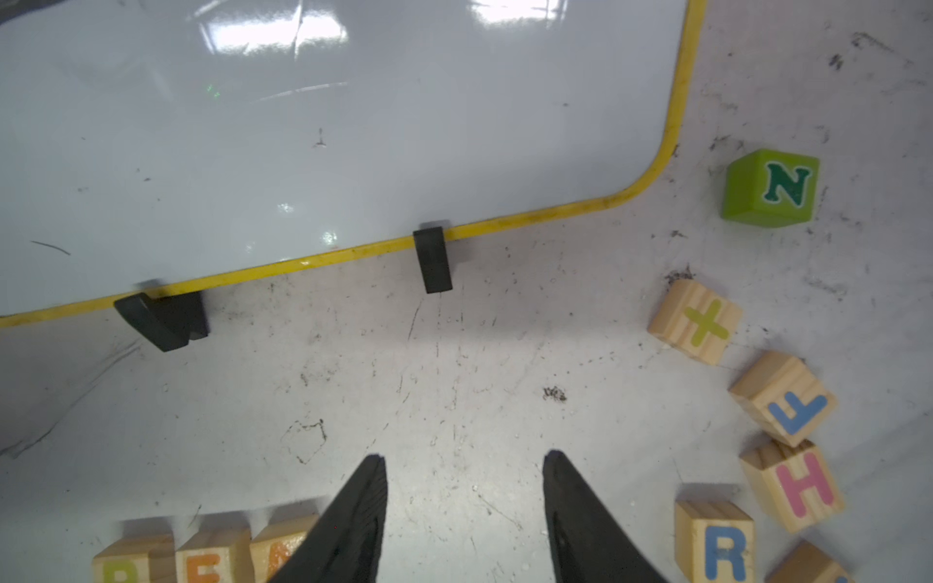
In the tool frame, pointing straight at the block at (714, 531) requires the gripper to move down.
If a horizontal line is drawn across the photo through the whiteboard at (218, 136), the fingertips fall below it.
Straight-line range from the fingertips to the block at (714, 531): 148 mm.
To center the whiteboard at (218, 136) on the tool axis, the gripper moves 92 mm to the left and 79 mm up.
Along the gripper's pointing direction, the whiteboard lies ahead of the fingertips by 69 mm.
